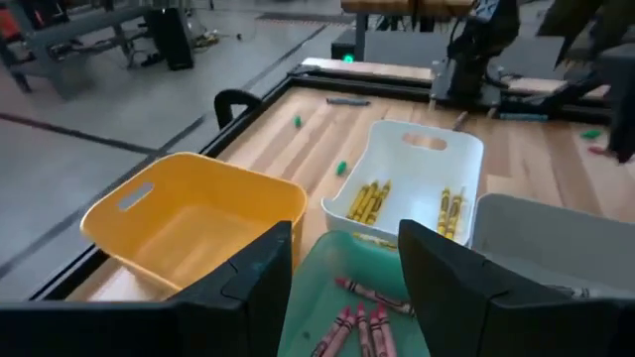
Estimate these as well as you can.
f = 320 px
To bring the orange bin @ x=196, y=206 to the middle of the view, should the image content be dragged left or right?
right
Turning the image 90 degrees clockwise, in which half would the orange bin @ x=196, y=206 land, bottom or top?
top
